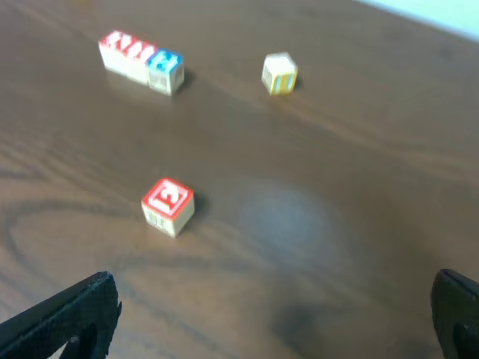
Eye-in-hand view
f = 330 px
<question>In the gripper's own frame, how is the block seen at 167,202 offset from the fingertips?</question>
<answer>left 81 mm / down 52 mm / forward 150 mm</answer>
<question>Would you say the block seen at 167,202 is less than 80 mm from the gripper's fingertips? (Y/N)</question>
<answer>N</answer>
